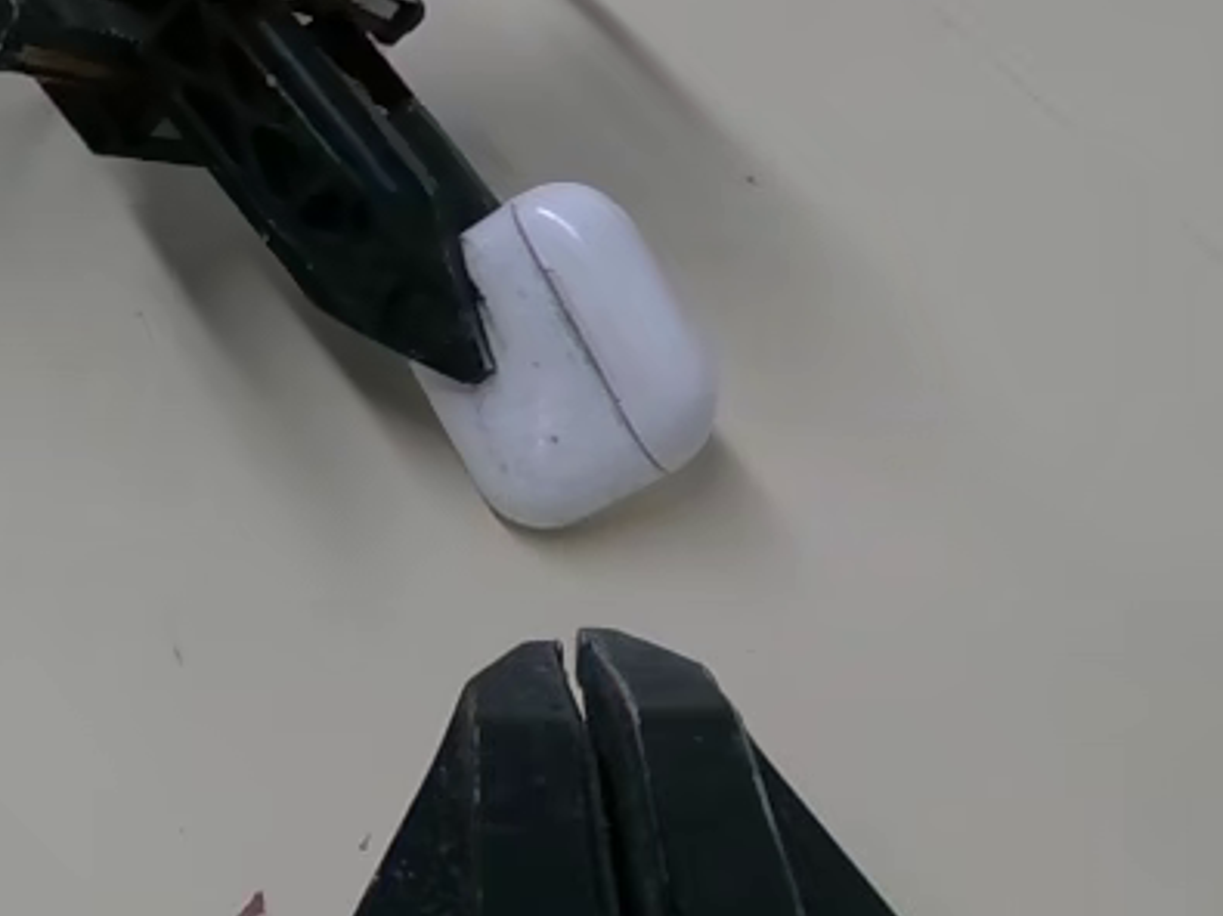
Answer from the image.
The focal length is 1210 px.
How about the white rounded plastic earbud case at (x=599, y=403), does it exceed 11 cm across? Reply YES or NO.
Answer:
NO
From the camera, how far is the white rounded plastic earbud case at (x=599, y=403)? (in cm) Use a full sentence.
Answer:
Relative to the camera, the white rounded plastic earbud case at (x=599, y=403) sits at a depth of 20.2 cm.
